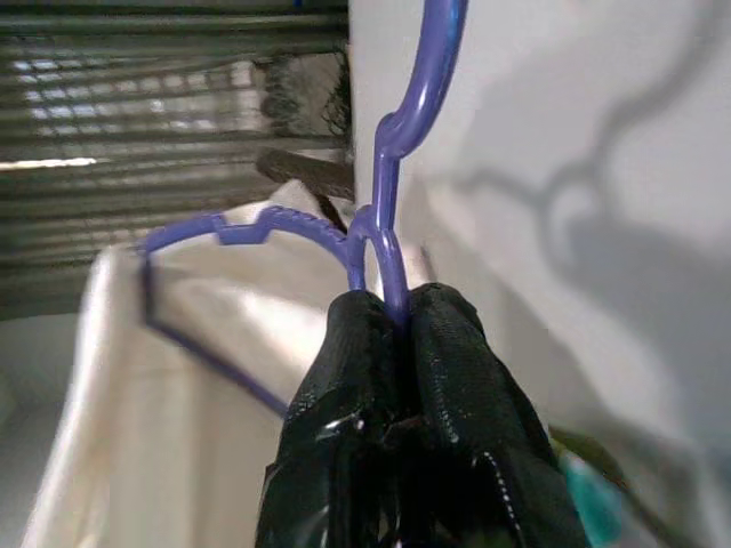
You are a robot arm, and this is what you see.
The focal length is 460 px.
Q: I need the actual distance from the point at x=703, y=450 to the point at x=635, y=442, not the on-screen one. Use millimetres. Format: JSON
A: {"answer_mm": 24}
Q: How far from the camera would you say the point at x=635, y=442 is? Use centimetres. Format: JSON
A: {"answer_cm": 13.4}
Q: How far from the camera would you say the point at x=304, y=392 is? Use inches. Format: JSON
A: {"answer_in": 2.8}
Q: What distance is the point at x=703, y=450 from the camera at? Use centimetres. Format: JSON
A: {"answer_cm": 11.2}
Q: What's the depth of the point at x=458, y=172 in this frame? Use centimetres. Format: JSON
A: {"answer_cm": 24.9}
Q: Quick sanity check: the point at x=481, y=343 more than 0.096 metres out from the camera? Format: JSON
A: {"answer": false}
